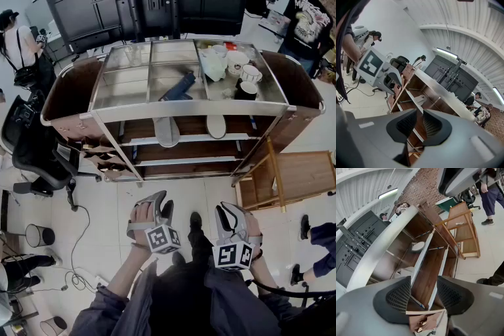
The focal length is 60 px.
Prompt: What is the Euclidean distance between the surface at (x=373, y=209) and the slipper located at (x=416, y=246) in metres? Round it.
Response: 4.0m

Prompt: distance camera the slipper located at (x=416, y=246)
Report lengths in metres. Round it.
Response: 0.6m

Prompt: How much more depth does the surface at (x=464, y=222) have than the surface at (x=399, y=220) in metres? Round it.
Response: 0.1m

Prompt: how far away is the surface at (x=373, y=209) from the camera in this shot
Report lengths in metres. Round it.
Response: 2.7m

